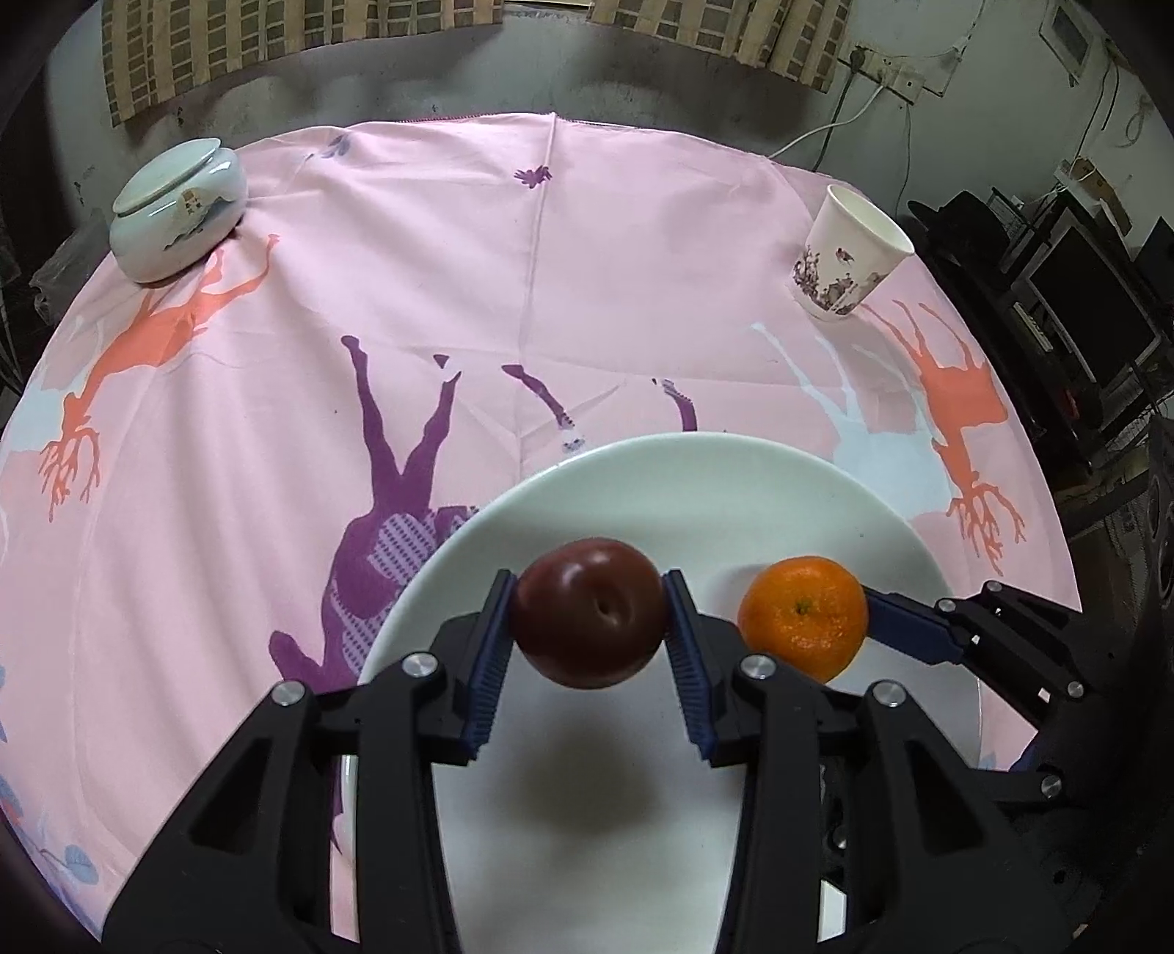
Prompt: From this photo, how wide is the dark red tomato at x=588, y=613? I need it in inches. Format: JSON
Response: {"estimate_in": 1.5}

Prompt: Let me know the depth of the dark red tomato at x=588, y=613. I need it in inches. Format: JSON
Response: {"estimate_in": 3.8}

